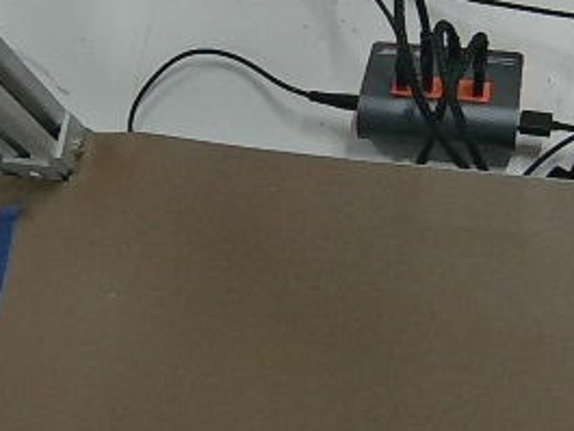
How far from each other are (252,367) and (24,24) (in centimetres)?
33.1

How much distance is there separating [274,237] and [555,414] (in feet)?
0.516

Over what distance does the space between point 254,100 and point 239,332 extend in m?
0.199

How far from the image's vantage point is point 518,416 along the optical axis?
0.458 meters

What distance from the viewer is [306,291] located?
49.1 centimetres

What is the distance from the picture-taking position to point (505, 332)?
0.470m

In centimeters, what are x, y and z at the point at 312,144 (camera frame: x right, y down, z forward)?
(1.6, -4.5, 62.7)

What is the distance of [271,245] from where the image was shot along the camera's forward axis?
1.644ft

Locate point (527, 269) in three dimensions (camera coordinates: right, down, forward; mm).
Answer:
(114, 26, 477)

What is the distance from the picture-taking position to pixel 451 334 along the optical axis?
474 millimetres

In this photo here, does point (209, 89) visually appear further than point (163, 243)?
Yes

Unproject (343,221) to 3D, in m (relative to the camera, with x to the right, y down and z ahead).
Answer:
(0.028, 0.003, 0.499)

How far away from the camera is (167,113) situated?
649 mm

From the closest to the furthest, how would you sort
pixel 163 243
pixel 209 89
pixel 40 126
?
pixel 40 126, pixel 163 243, pixel 209 89

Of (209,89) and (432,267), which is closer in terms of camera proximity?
(432,267)

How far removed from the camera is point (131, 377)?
19.41 inches

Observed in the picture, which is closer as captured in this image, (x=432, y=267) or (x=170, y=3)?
(x=432, y=267)

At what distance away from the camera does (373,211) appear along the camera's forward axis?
0.498 m

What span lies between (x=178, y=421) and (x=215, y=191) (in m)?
0.117

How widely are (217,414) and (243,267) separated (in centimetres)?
7.3

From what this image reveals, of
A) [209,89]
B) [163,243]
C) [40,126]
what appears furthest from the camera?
[209,89]

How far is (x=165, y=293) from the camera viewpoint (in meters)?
0.503

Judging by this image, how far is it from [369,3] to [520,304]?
0.845 feet
